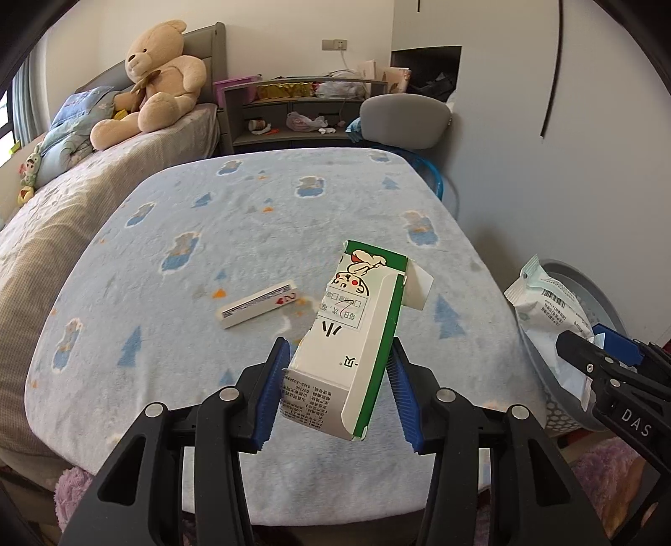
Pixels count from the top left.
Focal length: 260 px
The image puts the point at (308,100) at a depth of 122.9 cm.
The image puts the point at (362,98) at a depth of 126.3 cm.
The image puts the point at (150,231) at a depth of 34.6 cm.
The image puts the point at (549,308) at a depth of 12.3 cm.
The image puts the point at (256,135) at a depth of 115.8 cm.
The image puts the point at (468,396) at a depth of 19.3 cm.
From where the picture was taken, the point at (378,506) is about 13.5 cm away.
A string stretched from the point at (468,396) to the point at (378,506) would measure 12.1 cm.
